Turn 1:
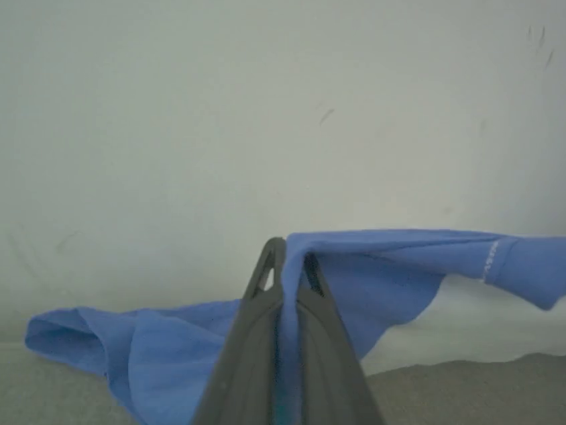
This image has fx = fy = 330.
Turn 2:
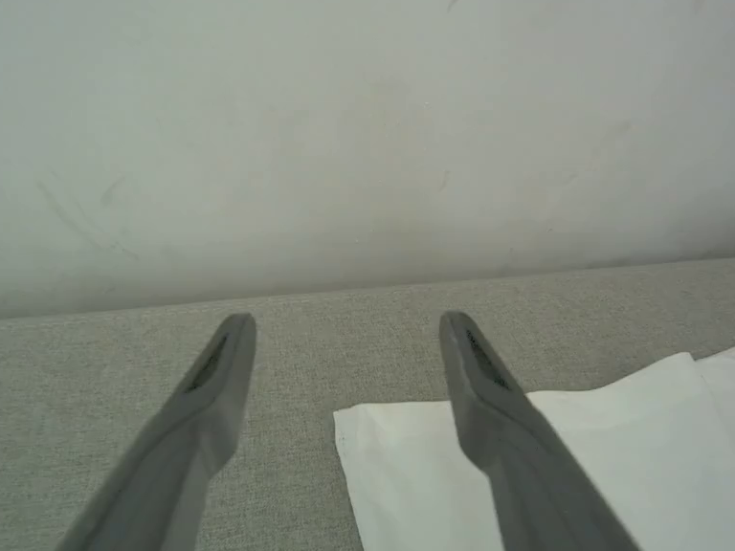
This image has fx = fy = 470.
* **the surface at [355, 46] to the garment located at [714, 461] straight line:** 284 millimeters
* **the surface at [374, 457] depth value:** 224 millimeters
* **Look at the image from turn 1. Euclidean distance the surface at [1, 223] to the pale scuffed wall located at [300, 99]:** 261 millimeters
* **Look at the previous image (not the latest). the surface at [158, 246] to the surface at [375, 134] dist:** 208 millimeters
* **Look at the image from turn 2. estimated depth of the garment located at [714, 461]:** 240 millimeters
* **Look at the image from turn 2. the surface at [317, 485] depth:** 216 millimeters
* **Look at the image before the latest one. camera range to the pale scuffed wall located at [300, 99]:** 231 millimeters
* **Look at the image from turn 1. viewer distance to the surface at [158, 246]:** 298 millimeters
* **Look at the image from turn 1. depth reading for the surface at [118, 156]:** 245 millimeters
